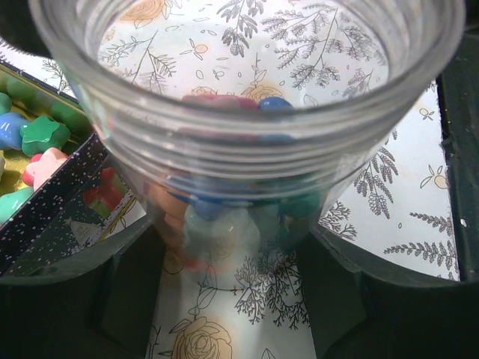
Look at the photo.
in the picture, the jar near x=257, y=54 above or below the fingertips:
above
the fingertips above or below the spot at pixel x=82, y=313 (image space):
above
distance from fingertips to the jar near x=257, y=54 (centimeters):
13
